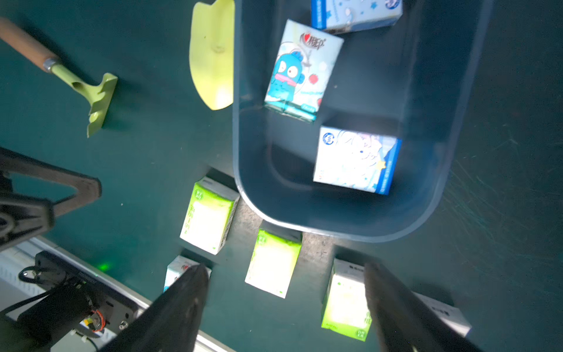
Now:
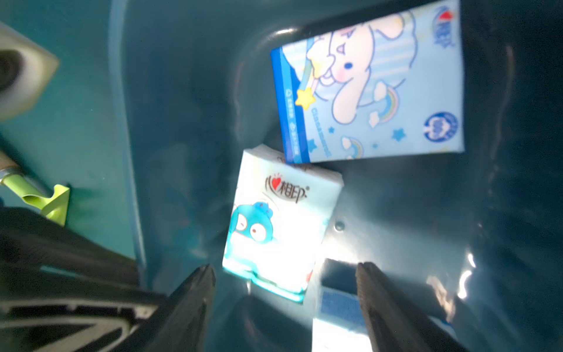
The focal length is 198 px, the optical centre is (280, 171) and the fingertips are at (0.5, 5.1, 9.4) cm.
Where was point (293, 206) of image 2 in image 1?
[315, 52]
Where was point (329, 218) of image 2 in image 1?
[335, 61]
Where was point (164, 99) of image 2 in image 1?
out of view
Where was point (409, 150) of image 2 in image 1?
[378, 15]
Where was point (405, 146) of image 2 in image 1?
[376, 12]
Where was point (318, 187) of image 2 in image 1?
[330, 39]
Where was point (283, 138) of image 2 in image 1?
[312, 12]
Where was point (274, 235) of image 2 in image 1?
[302, 73]
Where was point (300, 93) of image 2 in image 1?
out of view
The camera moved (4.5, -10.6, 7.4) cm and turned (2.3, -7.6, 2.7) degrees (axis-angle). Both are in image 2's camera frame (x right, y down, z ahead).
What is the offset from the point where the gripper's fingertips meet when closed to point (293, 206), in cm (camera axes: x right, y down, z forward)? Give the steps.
In image 1: (315, 52)
Lens distortion: small, but non-square pixels can throw off triangulation
Depth ≈ 9.6 cm
Right of the camera = (x − centre x) × depth / focal length = (293 − 280) × 9.6 / 198 = 0.6 cm
Down from the camera = (y − centre y) × depth / focal length = (206 − 171) × 9.6 / 198 = 1.7 cm
Offset = (right, down, depth) − fingertips = (0.6, 1.7, 9.6) − (0.5, 5.1, 9.4) = (0.1, -3.4, 0.2) cm
Would closing now pinch that exact spot? no
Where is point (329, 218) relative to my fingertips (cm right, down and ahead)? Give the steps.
In image 1: (335, 61)
Lens distortion: small, but non-square pixels can throw off triangulation
Depth ≈ 9.3 cm
Right of the camera = (x − centre x) × depth / focal length = (329 − 280) × 9.3 / 198 = 2.3 cm
Down from the camera = (y − centre y) × depth / focal length = (218 − 171) × 9.3 / 198 = 2.2 cm
Offset = (right, down, depth) − fingertips = (2.3, 2.2, 9.3) − (0.5, 5.1, 9.4) = (1.8, -2.9, -0.1) cm
Would closing now pinch that exact spot? no
